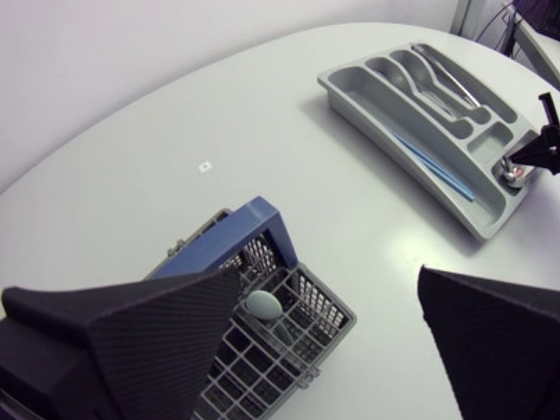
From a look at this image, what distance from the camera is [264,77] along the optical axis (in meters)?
0.574

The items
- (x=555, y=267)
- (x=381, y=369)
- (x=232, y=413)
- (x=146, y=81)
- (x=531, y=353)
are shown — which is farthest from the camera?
(x=146, y=81)

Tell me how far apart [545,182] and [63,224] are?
813mm

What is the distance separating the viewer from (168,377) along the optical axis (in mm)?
68

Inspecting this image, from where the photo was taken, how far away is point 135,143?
50.5cm

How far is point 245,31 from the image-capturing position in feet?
2.019

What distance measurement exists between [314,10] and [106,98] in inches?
20.61

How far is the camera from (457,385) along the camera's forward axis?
6.8 cm

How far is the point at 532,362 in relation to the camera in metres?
0.040

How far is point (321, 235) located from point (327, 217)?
0.027 meters

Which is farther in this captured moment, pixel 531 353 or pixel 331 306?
pixel 331 306

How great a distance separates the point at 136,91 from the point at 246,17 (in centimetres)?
28.1

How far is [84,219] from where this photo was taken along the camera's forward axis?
43.0 centimetres

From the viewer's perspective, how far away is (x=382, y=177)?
42.9 centimetres

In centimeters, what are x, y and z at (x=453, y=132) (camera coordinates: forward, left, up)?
(45.0, -28.3, 12.7)

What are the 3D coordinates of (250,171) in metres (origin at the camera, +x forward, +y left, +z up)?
(0.450, 0.043, 0.054)

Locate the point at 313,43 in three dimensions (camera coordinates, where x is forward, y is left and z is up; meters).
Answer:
(0.638, -0.066, 0.374)

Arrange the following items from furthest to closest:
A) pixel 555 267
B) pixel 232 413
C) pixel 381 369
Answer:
pixel 555 267, pixel 381 369, pixel 232 413

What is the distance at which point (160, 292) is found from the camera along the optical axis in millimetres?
67

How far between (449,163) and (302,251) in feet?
0.845

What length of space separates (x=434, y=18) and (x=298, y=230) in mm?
1030

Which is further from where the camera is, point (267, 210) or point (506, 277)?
point (506, 277)

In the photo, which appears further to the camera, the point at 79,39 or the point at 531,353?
the point at 79,39
